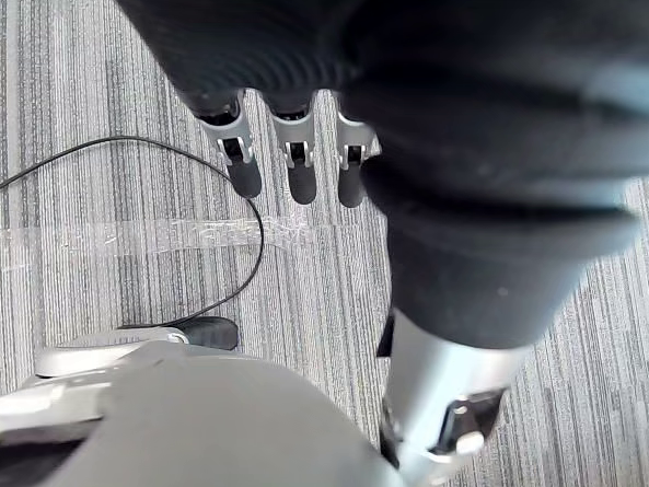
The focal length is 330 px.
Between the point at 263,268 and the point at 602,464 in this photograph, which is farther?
the point at 602,464

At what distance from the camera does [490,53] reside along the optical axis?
0.04 m

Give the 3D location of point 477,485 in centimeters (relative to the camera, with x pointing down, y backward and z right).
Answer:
(51.3, -66.5, 32.5)

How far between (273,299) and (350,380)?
219 mm

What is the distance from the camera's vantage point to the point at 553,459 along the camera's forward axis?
0.73m

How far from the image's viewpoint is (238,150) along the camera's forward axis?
13.3 cm

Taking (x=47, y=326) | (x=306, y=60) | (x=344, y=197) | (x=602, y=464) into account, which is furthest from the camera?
(x=602, y=464)

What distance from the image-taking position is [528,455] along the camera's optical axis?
0.71 meters

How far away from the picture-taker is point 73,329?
53.2cm

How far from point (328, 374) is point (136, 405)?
0.56m

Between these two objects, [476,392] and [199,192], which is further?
[199,192]

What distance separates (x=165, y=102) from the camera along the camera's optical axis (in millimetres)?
599

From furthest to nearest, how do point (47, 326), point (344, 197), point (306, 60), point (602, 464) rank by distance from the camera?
point (602, 464) → point (47, 326) → point (344, 197) → point (306, 60)

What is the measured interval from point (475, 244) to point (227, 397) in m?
0.07

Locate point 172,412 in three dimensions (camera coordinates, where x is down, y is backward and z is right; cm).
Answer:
(3.7, -7.3, -3.3)

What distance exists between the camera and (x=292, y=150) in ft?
0.50

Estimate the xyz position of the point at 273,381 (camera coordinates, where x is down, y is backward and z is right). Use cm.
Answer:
(3.7, -8.8, -1.4)

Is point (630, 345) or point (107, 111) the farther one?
point (630, 345)

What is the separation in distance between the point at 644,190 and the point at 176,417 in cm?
136.3

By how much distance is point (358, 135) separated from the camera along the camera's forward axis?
124 mm

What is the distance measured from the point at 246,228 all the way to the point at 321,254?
14.7 cm

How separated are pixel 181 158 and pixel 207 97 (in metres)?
0.57

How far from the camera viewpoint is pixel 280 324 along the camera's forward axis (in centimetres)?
60.6
